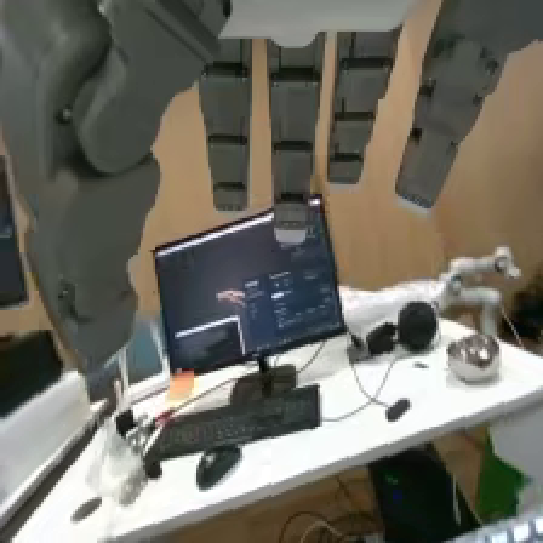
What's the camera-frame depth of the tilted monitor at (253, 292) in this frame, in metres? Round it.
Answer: Estimated at 1.02 metres.
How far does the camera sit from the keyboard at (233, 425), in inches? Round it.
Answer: 33 inches.
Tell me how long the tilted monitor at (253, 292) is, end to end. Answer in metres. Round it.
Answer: It comes to about 0.54 metres.
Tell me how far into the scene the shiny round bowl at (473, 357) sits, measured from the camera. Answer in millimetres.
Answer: The depth is 755 millimetres.
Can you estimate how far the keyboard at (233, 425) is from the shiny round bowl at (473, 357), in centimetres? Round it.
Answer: I'd say 59 centimetres.
